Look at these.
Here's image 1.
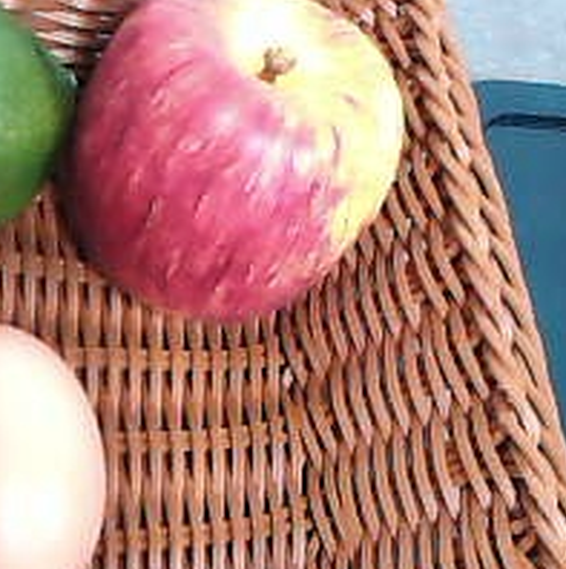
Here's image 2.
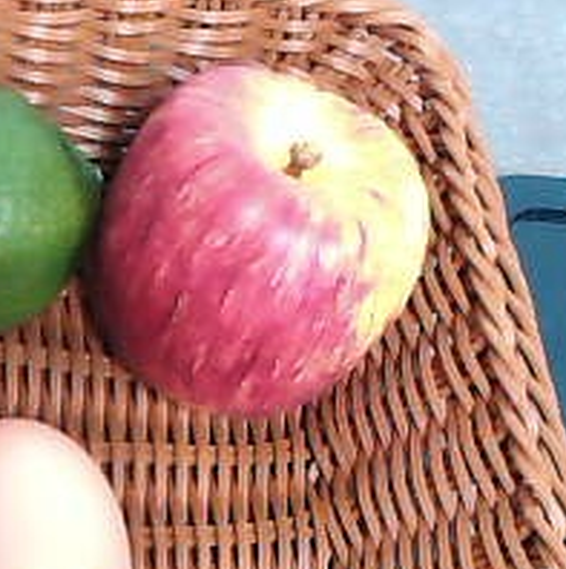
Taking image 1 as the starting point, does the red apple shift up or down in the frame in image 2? down
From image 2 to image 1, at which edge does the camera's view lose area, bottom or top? top
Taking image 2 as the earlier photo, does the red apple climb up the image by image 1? yes
